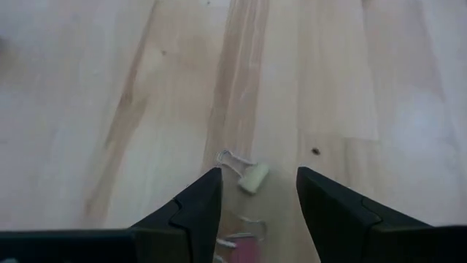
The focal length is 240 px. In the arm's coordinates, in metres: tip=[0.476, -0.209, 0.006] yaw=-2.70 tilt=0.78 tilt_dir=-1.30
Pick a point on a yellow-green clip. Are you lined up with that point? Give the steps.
Yellow-green clip: pixel (252, 177)
Where the gripper would land if it went straight down: (252, 180)
Gap right in the picture ≈ 0.000 m
Gap up in the picture ≈ 0.001 m
Picture right, in the arm's axes = (cos(yaw), sin(yaw)) = (cos(-2.70), sin(-2.70)) = (-0.904, -0.427)
Picture up, in the arm's axes = (-sin(yaw), cos(yaw)) = (0.427, -0.904)
Move = gap right × picture right + gap up × picture up = 0.000 × (-0.904, -0.427) + 0.001 × (0.427, -0.904) = (0.000, -0.001) m
Target = tip + move = (0.476, -0.209) + (0.000, -0.001) = (0.476, -0.210) m
Length of the move = √(0.000² + (-0.001)²) = 0.001 m
Lined up (within 0.02 m)? 0.001 < 0.02, so yes
